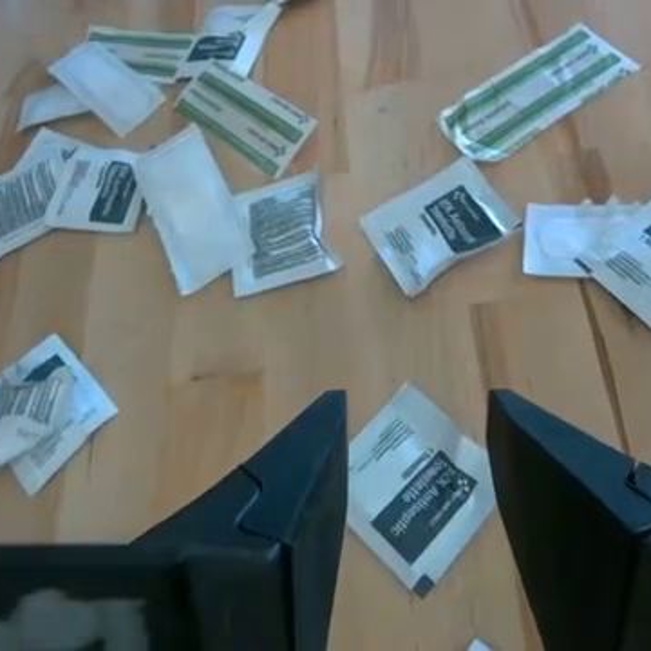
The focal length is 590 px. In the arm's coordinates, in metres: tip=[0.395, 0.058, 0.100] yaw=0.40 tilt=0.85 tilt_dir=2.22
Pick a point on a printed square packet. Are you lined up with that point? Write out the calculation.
Printed square packet: pixel (416, 498)
Spot straight below the gripper: (490, 511)
Error right in the picture ≈ -0.026 m
Error up in the picture ≈ 0.006 m
Picture right, in the arm's axes = (cos(yaw), sin(yaw)) = (cos(0.40), sin(0.40)) = (0.921, 0.389)
Picture up, in the arm's axes = (-sin(yaw), cos(yaw)) = (-0.389, 0.921)
Move = error right × picture right + error up × picture up = -0.026 × (0.921, 0.389) + 0.006 × (-0.389, 0.921) = (-0.026, -0.005) m
New position = tip + move = (0.395, 0.058) + (-0.026, -0.005) = (0.369, 0.053) m
Length of the move = √((-0.026)² + (-0.005)²) = 0.026 m
Lined up (within 0.02 m)? 0.026 ≥ 0.02, so no
